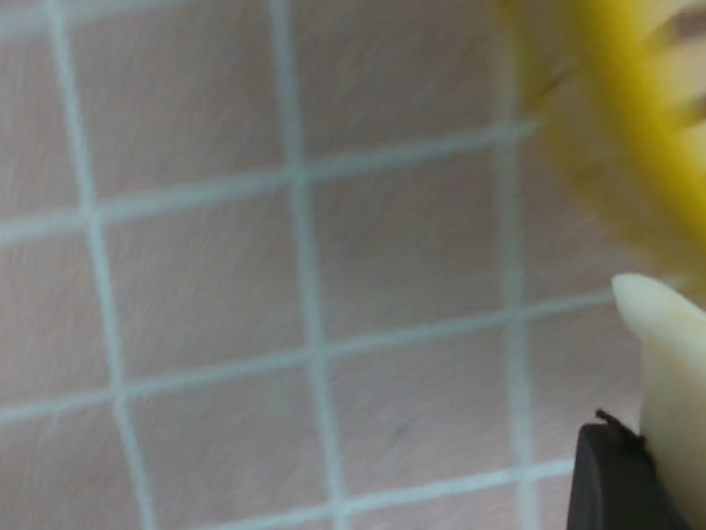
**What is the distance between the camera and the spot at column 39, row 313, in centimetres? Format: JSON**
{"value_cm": 18.9}

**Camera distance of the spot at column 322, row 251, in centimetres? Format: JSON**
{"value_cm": 18.3}

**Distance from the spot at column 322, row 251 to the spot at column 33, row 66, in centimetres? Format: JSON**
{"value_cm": 7.3}

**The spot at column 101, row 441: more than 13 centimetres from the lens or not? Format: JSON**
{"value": true}

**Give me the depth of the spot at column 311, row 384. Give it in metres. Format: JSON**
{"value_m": 0.189}

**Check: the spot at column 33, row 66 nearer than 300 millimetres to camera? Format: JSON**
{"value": true}

